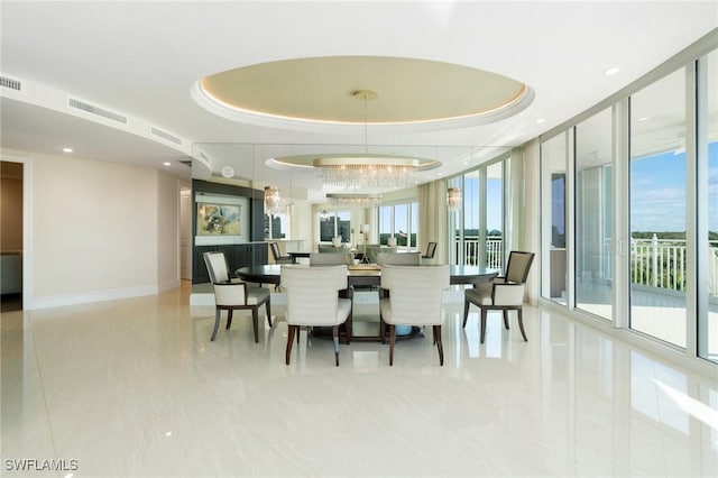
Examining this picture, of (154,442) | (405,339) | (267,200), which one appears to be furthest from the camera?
(267,200)

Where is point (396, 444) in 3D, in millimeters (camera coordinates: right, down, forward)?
(209, 1143, 2082)

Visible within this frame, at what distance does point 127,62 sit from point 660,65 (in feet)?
15.4

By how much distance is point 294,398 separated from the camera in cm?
267

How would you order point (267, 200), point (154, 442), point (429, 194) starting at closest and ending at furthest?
point (154, 442), point (267, 200), point (429, 194)

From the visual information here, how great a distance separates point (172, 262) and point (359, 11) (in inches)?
282

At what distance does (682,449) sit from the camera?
6.63 ft

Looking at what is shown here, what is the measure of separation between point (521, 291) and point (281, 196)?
416cm

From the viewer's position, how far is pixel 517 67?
3.27 metres

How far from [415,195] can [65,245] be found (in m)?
6.32

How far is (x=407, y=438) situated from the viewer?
7.05 ft

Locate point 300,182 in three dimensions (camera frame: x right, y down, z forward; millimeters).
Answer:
(-1068, -1027, 6797)

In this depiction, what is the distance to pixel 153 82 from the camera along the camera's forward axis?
358 cm

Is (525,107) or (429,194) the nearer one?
(525,107)

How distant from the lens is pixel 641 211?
160 inches

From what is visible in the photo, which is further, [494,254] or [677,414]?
[494,254]

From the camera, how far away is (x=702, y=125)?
317 cm

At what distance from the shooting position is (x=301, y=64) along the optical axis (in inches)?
141

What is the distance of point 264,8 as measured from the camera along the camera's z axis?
2402 millimetres

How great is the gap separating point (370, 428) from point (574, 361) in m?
2.21

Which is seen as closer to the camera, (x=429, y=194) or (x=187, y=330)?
(x=187, y=330)

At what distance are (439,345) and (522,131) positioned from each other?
3.63 metres

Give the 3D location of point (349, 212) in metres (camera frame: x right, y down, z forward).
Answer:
(-0.17, -0.46, 6.50)
